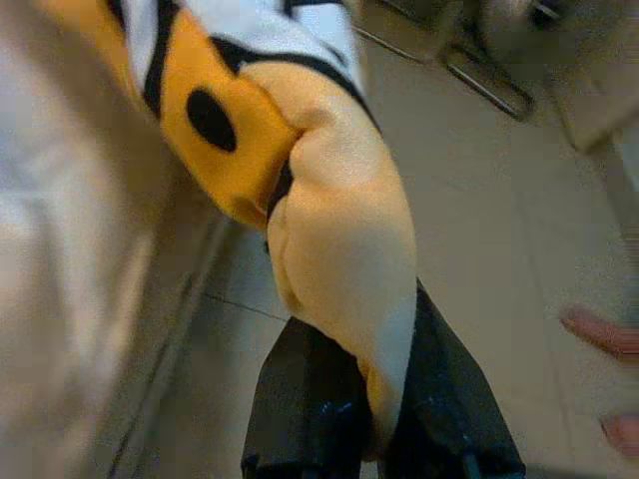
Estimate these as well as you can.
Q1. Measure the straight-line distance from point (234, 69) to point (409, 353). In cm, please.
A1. 5.8 cm

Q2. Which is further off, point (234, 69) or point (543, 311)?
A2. point (543, 311)

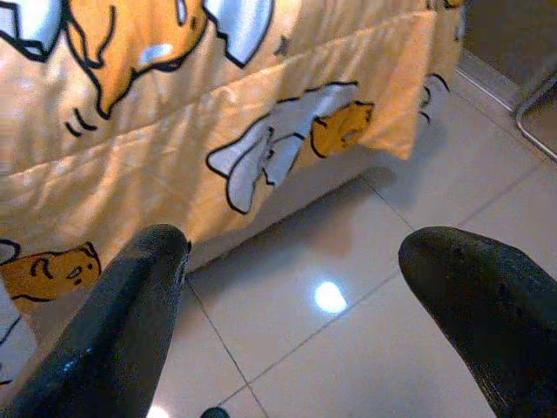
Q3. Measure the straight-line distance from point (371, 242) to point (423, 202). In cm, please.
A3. 20.1 cm

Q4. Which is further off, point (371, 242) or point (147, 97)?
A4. point (371, 242)

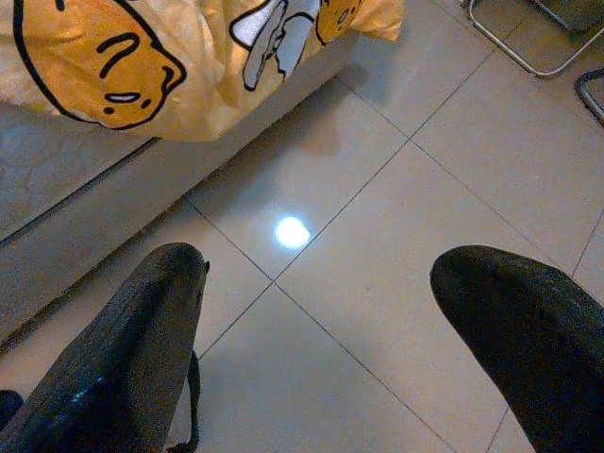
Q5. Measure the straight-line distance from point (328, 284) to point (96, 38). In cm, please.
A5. 61.7 cm

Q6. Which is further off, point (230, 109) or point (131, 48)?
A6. point (230, 109)

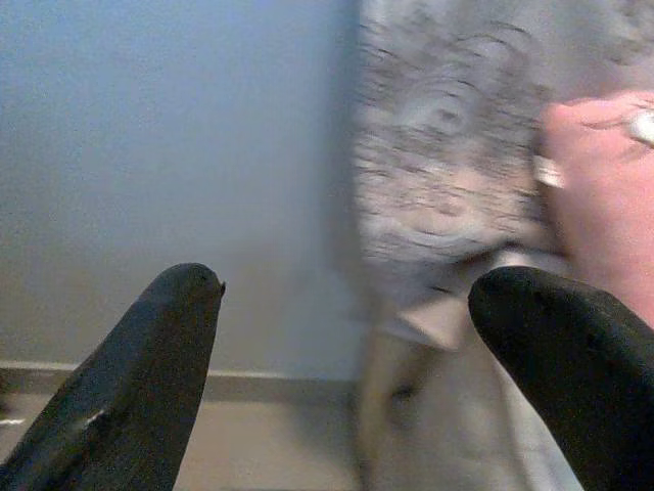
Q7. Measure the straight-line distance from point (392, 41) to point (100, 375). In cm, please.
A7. 32.7 cm

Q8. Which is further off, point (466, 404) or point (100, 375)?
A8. point (466, 404)

